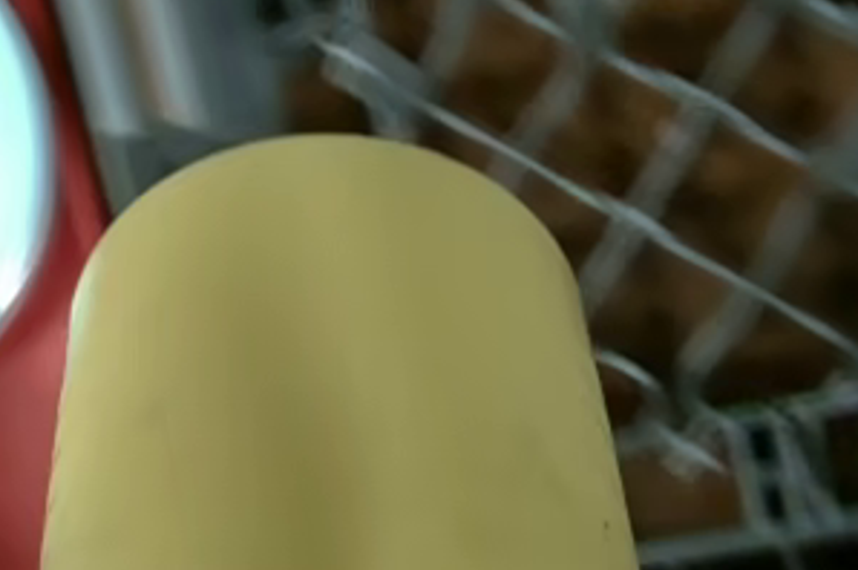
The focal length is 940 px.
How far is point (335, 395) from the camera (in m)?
0.084
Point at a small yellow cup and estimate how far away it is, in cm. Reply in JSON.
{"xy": [344, 490], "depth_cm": 7.9}
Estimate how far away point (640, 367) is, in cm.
28.6
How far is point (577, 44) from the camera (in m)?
0.278
